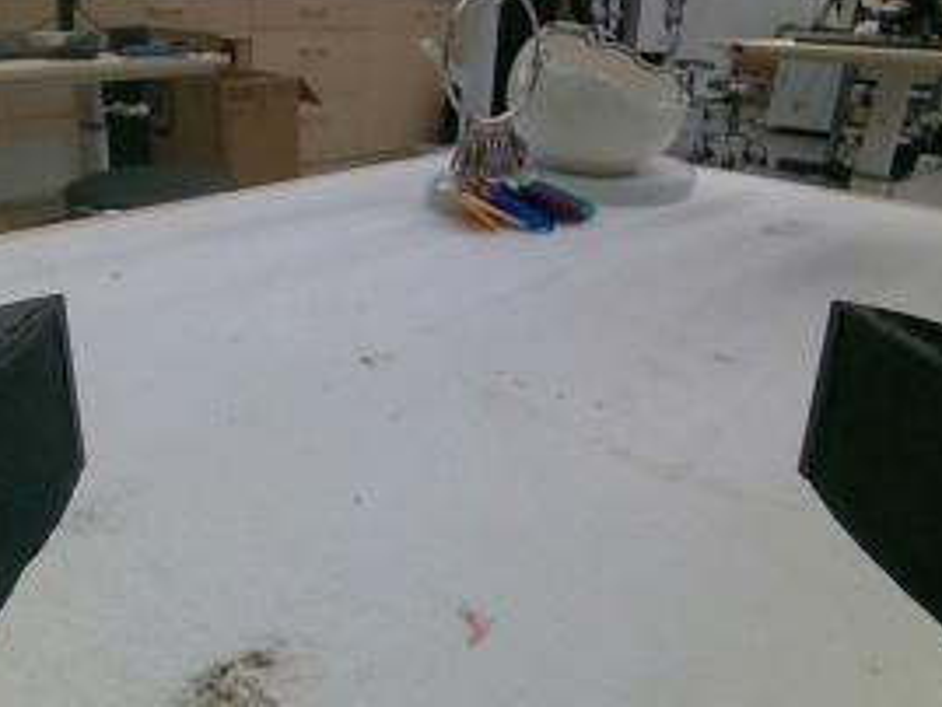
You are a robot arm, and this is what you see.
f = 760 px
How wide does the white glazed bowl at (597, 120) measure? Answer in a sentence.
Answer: The real width of the white glazed bowl at (597, 120) is roughly 10.7 cm.
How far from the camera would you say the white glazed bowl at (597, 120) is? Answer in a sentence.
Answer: The white glazed bowl at (597, 120) has a depth from the camera of 54.2 cm.
